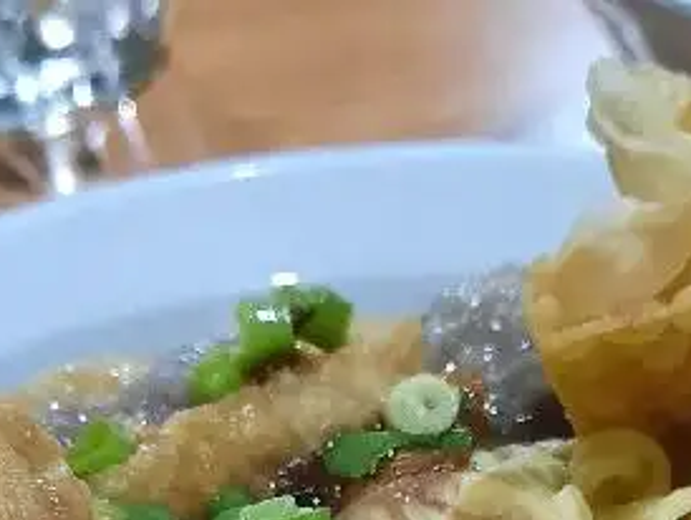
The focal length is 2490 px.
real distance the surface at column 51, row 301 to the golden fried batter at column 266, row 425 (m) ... 0.053
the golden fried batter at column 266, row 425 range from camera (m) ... 0.335
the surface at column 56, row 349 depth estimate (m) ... 0.366
